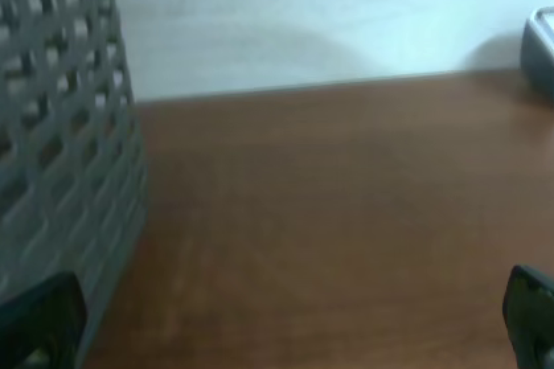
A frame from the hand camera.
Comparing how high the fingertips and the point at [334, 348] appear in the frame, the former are higher.
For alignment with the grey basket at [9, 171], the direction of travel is left.
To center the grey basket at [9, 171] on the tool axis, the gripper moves 12.4 cm to the left and 2.1 cm down.
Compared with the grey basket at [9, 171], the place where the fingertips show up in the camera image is lower.
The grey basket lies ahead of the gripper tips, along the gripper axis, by 8.9 cm.
